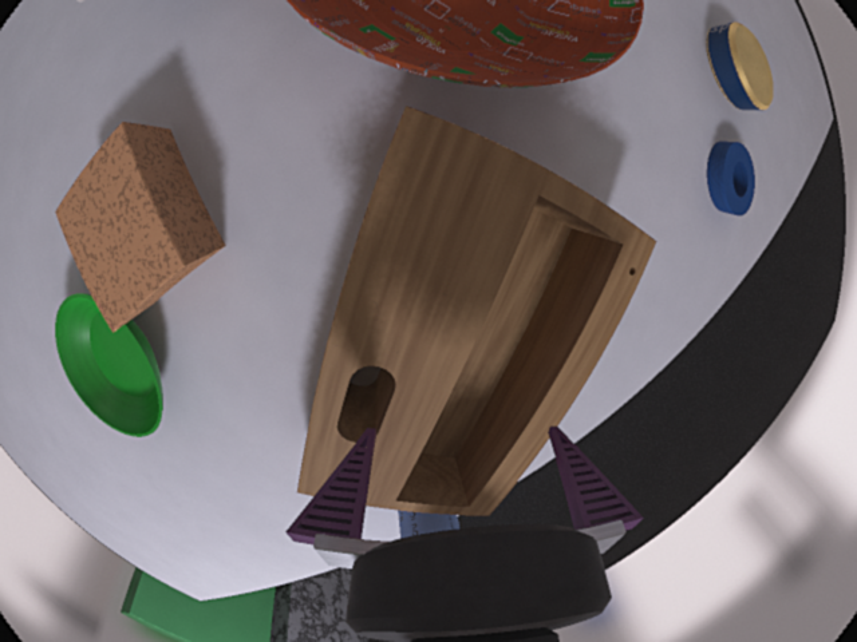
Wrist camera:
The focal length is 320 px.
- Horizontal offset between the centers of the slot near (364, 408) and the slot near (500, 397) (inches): 2.7
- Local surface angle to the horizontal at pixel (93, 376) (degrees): 48
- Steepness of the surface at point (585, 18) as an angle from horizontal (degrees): 53
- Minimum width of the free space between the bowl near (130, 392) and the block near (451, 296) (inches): 4.2
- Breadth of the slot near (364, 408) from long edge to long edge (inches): 0.9
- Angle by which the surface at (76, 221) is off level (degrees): 0
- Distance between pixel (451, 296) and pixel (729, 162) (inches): 10.3
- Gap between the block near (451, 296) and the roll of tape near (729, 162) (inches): 5.2
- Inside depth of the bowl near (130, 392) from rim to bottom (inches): 1.0
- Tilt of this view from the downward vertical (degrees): 25
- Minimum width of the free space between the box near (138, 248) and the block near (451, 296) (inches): 3.0
